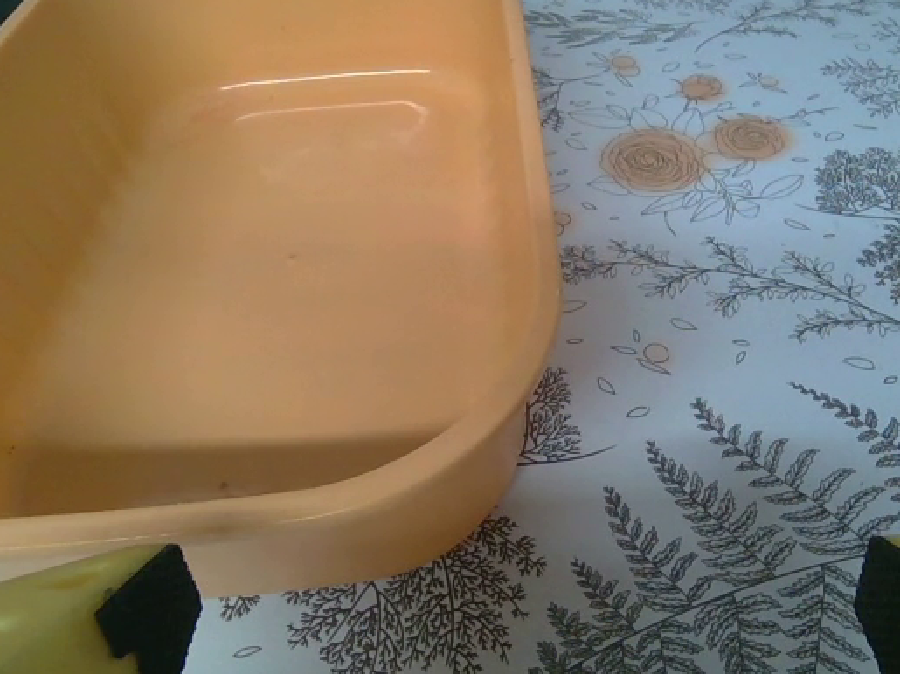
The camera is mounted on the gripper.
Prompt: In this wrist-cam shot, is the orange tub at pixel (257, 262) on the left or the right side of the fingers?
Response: Left.

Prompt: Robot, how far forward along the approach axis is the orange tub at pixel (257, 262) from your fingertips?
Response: 14.7 centimeters.

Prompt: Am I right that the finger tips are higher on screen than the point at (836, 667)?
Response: Yes.

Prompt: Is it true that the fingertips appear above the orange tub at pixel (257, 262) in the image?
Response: No.

